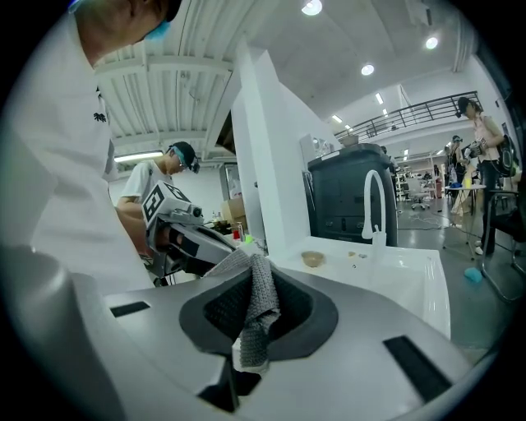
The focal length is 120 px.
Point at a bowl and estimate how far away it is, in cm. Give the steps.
Location: (313, 259)
Opposite edges: (302, 259), (324, 259)
Apparent span = 324 - 302 = 22 px
Real span ≈ 10.8 cm
Depth = focal length * real span / apparent span = 120 * 10.8 / 22 = 58.9 cm
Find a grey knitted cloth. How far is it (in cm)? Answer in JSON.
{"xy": [260, 303], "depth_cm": 7.6}
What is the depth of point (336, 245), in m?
0.594
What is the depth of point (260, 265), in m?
0.098
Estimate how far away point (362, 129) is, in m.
3.734
